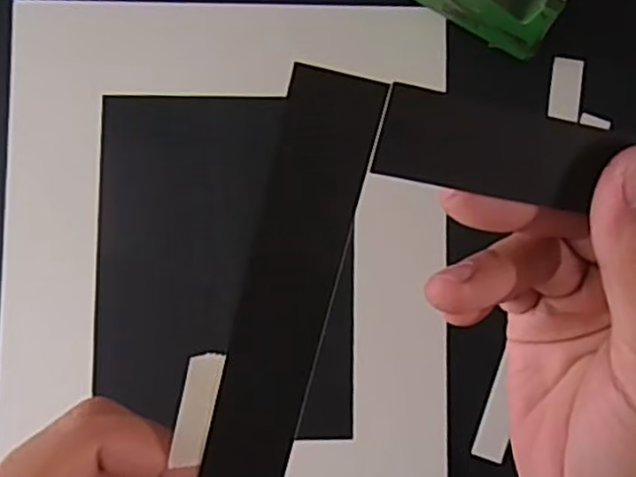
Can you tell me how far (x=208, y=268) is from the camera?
1.923ft

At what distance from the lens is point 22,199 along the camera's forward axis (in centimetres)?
60.7

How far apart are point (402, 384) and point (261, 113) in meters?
0.254

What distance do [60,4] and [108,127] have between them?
0.414ft

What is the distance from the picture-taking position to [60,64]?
612 mm

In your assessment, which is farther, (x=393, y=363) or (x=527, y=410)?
(x=393, y=363)

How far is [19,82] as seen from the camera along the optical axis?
607 mm

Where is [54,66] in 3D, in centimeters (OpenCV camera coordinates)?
(-22.4, -14.8, 61.1)

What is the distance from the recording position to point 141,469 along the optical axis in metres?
0.207

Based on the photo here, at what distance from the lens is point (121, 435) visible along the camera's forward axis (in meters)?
0.205

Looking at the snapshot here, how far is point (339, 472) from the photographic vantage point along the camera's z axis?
58.0 cm

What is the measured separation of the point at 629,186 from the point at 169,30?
0.523 m

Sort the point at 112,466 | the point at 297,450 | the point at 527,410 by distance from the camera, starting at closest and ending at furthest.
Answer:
the point at 112,466 → the point at 527,410 → the point at 297,450

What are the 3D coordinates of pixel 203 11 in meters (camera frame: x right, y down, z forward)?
(-0.102, -0.204, 0.624)

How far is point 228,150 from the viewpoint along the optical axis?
59.5 cm

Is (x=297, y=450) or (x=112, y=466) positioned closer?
(x=112, y=466)

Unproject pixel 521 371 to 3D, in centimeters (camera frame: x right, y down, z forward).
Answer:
(7.0, 4.6, 24.0)

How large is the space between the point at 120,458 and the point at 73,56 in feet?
1.601

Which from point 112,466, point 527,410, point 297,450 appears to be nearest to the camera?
point 112,466

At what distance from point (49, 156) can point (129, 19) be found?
13.7cm

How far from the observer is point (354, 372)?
58.7 cm

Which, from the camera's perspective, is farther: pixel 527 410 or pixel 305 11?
pixel 305 11
